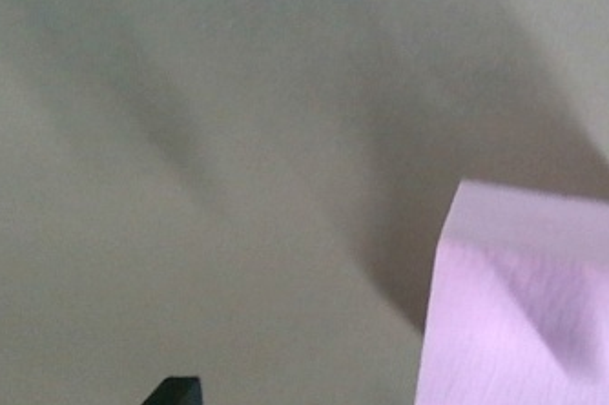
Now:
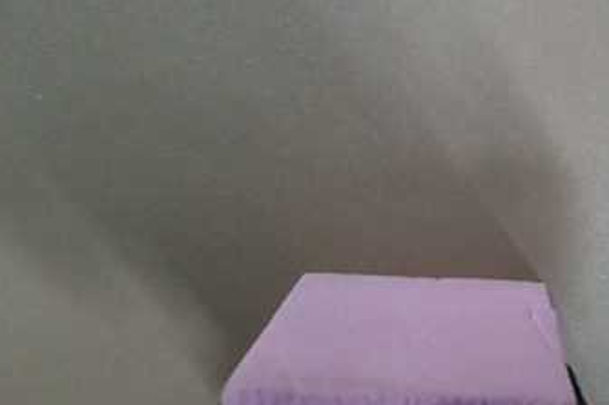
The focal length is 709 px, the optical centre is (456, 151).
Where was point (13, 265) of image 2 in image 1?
[208, 159]
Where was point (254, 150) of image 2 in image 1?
[397, 67]
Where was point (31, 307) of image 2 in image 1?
[221, 192]
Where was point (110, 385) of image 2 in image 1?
[280, 255]
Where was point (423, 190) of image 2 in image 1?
[531, 99]
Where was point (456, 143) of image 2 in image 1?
[559, 61]
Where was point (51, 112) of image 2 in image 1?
[240, 37]
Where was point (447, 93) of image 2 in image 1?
[552, 21]
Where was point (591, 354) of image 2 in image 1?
out of view
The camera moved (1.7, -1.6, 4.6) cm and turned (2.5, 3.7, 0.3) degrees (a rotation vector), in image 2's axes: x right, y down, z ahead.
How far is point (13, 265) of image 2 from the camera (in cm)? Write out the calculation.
Same point in image 1: (208, 159)
Lens distortion: small
Corrected for the turn = (208, 159) rotated by (-2.5, -3.7, -0.3) degrees = (155, 192)
Parallax in x = 155 - 13 = 142 px
Pixels from centre = 155 - 456 = -301 px
Depth = (focal length · move right - pixels from centre · move ahead) / parallax = (709 · 1.7 - (-301) · 4.6) / 142 = (1205.3 - (-1384.6)) / 142 = 2589.9 / 142 = 18.2 cm
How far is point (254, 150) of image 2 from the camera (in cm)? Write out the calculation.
Same point in image 1: (397, 67)
Lens distortion: small
Corrected for the turn = (397, 67) rotated by (-2.5, -3.7, -0.3) degrees = (351, 98)
Parallax in x = 351 - 254 = 97 px
Pixels from centre = 351 - 456 = -105 px
Depth = (focal length · move right - pixels from centre · move ahead) / parallax = (709 · 1.7 - (-105) · 4.6) / 97 = (1205.3 - (-483)) / 97 = 1688.3 / 97 = 17.4 cm
